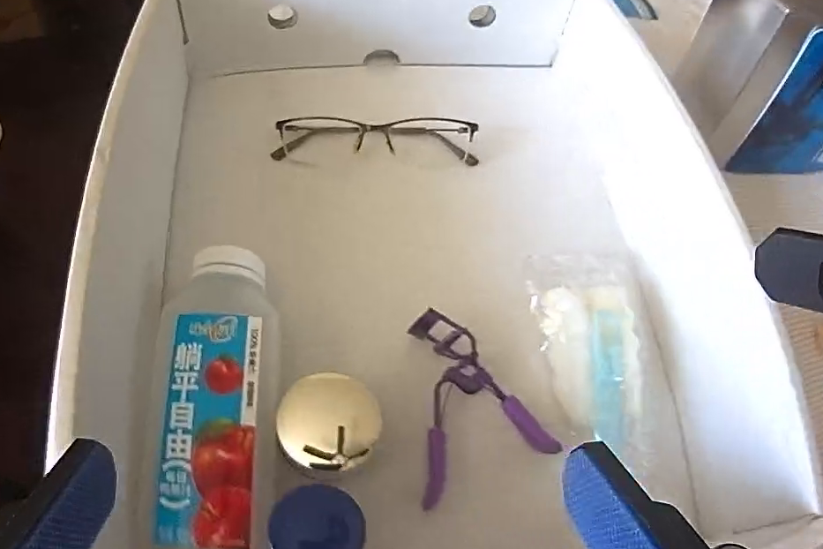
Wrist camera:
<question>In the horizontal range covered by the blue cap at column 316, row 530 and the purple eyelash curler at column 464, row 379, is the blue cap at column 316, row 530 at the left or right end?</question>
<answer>Left.</answer>
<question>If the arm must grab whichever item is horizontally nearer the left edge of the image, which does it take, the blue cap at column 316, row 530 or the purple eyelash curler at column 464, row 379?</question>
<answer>The blue cap.</answer>
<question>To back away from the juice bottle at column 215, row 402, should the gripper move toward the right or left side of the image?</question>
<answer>Right.</answer>
